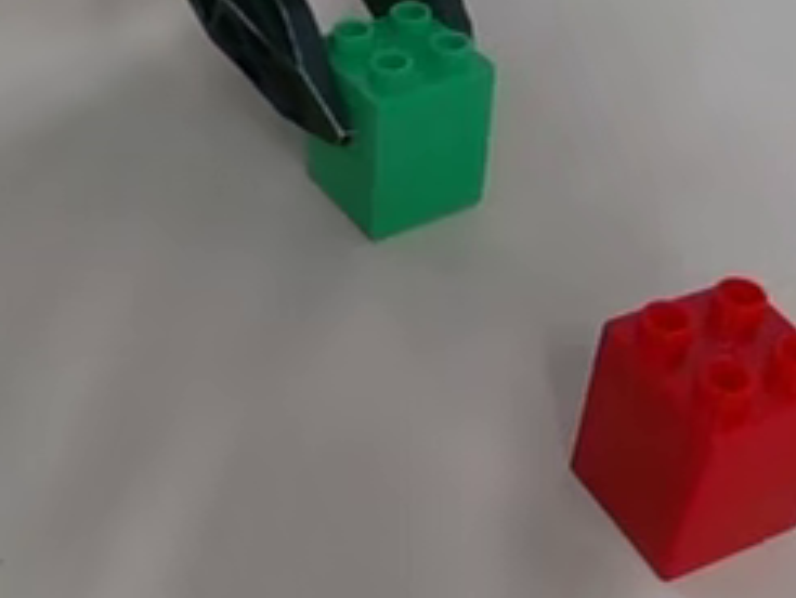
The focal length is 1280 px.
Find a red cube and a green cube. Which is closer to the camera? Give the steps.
Red cube: at (706, 391), depth ≈ 20.6 cm
Green cube: at (417, 79), depth ≈ 28.2 cm
Depths: 20.6 < 28.2
Closer: red cube
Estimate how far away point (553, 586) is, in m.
0.226
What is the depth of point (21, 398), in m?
0.258
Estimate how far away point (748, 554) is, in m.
0.232
